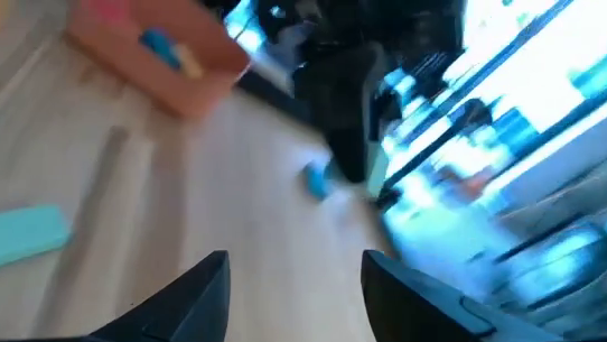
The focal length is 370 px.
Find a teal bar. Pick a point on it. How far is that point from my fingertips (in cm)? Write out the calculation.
Where the fingertips would meet: at (301, 265), depth: about 10.9 cm
Teal bar: at (5, 238), depth: about 21.8 cm
Ahead = object depth - fingertip depth = 21.8 - 10.9 = 10.9 cm
Right of the fingertips: about -16.8 cm
Down from the fingertips: about 0.2 cm
Distance = sqrt(ahead^2 + right^2 + down^2) = sqrt(10.9^2 + (-16.8)^2 + 0.2^2) = 20.0 cm
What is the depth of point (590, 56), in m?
3.025
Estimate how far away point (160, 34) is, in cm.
46.6
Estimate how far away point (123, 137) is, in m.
0.357
